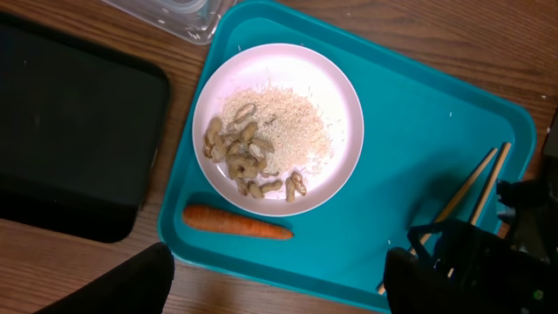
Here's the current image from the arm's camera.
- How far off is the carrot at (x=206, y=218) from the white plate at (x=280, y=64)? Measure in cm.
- 18.5 centimeters or so.
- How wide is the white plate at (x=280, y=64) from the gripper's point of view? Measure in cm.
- I'd put it at 18.5 centimeters.
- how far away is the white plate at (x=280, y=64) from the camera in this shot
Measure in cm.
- Its depth is about 30.8 centimeters.
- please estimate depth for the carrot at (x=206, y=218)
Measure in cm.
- Its depth is about 30.6 centimeters.
